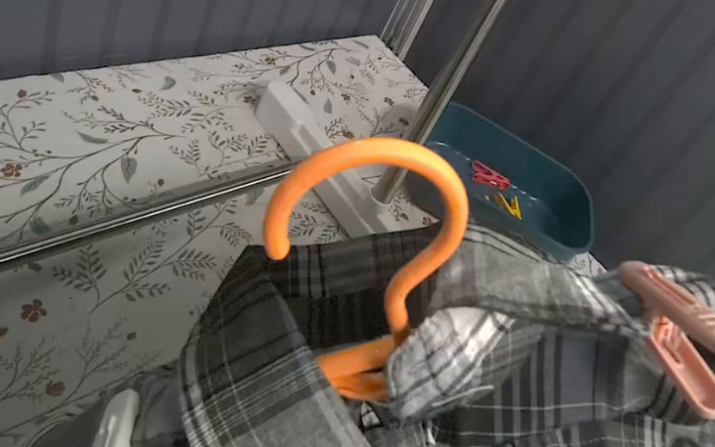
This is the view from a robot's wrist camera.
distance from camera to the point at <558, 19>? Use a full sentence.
In this image, the depth of the point at <558, 19> is roughly 751 mm.
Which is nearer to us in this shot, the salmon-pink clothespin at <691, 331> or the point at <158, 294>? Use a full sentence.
Between the point at <158, 294> and the salmon-pink clothespin at <691, 331>, the nearer to the camera turns out to be the salmon-pink clothespin at <691, 331>.
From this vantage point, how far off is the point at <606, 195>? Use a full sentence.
The depth of the point at <606, 195> is 786 mm.
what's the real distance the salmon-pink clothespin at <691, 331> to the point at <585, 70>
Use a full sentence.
Between the salmon-pink clothespin at <691, 331> and the point at <585, 70>, the distance is 634 mm.
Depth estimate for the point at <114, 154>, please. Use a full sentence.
From the lens, the point at <114, 154> is about 570 mm away.
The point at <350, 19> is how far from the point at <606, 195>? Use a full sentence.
A straight line from the point at <606, 195> to the point at <350, 19> would be 450 mm long.
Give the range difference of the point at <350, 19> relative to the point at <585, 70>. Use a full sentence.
How much farther the point at <350, 19> is than the point at <585, 70> from the camera: 113 mm.
